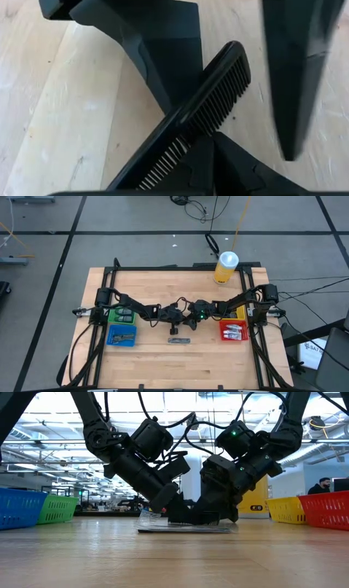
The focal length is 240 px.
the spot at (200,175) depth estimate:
6.7 cm
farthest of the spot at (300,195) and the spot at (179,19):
The spot at (179,19)
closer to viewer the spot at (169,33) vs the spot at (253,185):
The spot at (253,185)
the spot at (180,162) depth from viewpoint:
7.6 cm
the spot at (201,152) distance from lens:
8.2 cm
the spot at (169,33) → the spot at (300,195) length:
7.2 cm
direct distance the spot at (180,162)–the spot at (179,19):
5.6 cm
